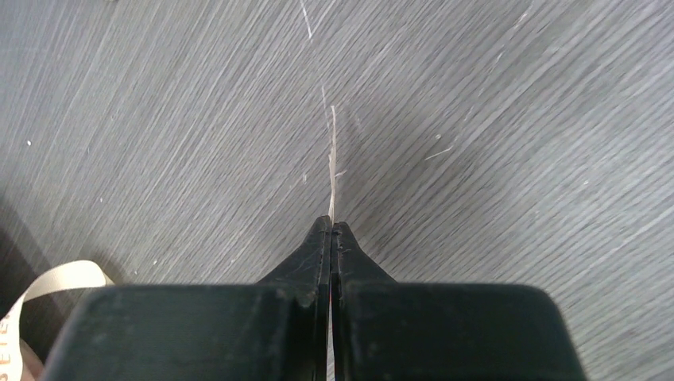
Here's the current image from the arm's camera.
1. does the camera sit more than 20 inches from the surface at (x=48, y=37)
Answer yes or no.
no
2. Using depth, how far is the surface at (x=48, y=37) from the surface at (x=561, y=29) in inches? No need to be exact.
13 inches
3. Is it the surface at (x=66, y=317) or the surface at (x=311, y=143) that's farther from the camera?
the surface at (x=66, y=317)
4. Please report the distance between the lens and the surface at (x=37, y=336). Measure in inches. No need to be exact.
11 inches
5. Less than 10 inches from the camera: is that where the surface at (x=354, y=84) is? Answer yes or no.
yes
6. the depth at the surface at (x=561, y=29) in inches? No need to be exact.
5 inches
7. Estimate how far from the lens the surface at (x=524, y=78) is. Measure in inches. No need to be exact.
5 inches
8. If I drew a straight line from the surface at (x=66, y=317) to the surface at (x=37, y=336), how long would it be in inches? No need to be exact.
2 inches
